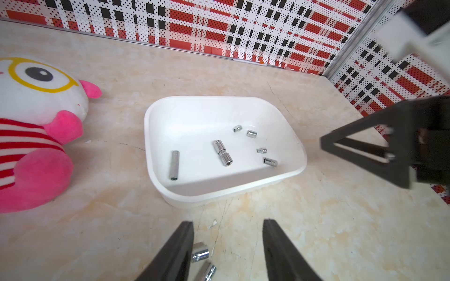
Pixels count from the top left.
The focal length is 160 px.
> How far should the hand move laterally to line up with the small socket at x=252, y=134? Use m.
Right 0.054m
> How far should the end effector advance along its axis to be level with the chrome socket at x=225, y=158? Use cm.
17.9cm
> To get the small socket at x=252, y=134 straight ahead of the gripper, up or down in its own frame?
Down
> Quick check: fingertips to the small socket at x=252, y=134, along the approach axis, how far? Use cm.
24.6cm
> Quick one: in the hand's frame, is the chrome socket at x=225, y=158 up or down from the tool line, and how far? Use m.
Down 0.073m
